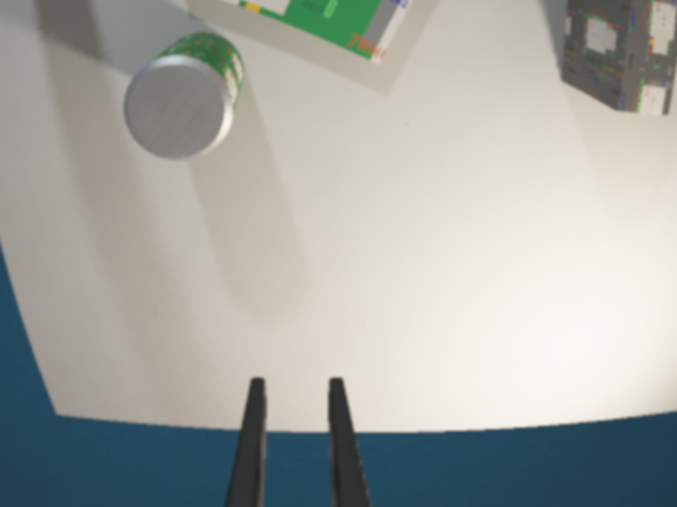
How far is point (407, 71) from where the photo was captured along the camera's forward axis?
38.5 cm

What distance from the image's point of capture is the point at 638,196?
1.562 ft

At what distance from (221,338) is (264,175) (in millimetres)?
200

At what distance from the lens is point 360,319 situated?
1.726 feet

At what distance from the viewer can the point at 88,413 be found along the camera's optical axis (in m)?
0.571

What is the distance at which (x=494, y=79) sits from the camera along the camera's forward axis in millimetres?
395

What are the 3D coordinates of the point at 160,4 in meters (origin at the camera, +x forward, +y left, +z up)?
(0.329, 0.134, 0.198)

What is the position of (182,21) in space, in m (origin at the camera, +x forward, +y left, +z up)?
(0.339, 0.118, 0.185)

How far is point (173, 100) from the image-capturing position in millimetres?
259

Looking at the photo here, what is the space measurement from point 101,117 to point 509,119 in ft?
1.179

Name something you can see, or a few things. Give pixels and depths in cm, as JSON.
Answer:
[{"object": "can", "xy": [185, 96], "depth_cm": 25.9}, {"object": "box", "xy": [623, 31], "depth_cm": 29.4}]

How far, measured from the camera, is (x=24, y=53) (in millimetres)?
327

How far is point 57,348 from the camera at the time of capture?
503 millimetres
